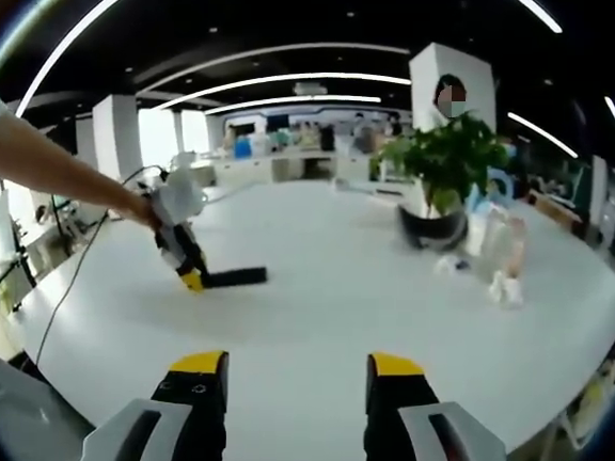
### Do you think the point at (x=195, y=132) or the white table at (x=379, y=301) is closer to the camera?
white table at (x=379, y=301)

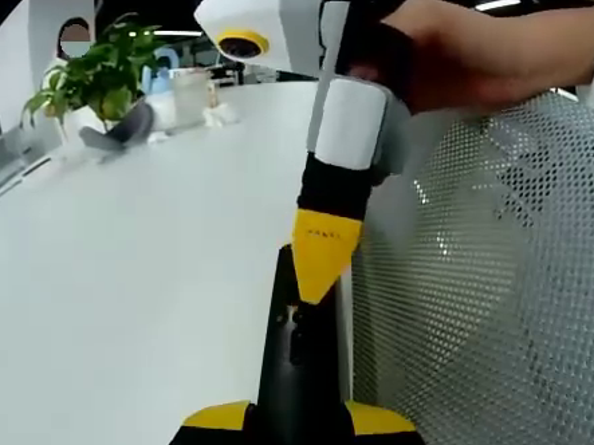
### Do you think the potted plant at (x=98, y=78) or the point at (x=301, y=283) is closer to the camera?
point at (x=301, y=283)

